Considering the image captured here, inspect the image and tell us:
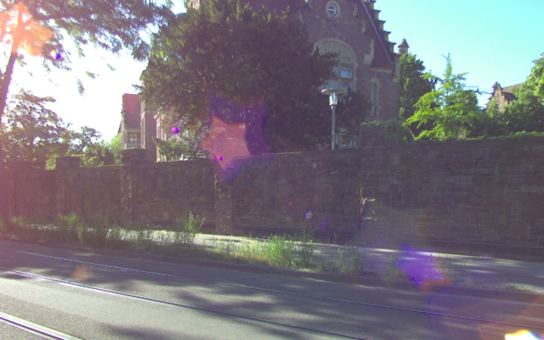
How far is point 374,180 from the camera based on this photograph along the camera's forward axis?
34.3 ft

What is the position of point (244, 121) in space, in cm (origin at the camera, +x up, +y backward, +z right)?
(222, -2150, -130)

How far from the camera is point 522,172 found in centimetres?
876

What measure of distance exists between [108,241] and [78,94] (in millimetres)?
11012

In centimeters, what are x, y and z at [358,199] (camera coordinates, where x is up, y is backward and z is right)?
(-69, -1081, 205)

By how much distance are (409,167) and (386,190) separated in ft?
2.40

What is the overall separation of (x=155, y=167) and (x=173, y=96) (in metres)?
5.70

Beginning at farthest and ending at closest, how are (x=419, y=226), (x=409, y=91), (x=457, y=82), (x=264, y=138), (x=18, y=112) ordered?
1. (x=409, y=91)
2. (x=457, y=82)
3. (x=18, y=112)
4. (x=264, y=138)
5. (x=419, y=226)

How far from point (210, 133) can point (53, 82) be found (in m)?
8.62

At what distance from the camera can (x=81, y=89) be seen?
64.9 feet

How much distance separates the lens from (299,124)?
1850 centimetres

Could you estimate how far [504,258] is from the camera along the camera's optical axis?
28.8 feet

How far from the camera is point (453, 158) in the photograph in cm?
954

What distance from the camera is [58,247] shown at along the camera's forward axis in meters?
12.1

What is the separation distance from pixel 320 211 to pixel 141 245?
460 centimetres

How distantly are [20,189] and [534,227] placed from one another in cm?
2132

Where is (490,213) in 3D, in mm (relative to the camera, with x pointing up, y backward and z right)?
(-834, -9072, 4325)

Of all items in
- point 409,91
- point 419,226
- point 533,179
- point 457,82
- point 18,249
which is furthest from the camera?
point 409,91

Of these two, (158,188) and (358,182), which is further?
(158,188)

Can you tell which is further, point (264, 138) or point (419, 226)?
point (264, 138)

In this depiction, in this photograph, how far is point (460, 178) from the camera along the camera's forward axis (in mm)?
9447

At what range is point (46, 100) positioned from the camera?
146 feet

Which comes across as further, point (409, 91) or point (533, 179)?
point (409, 91)
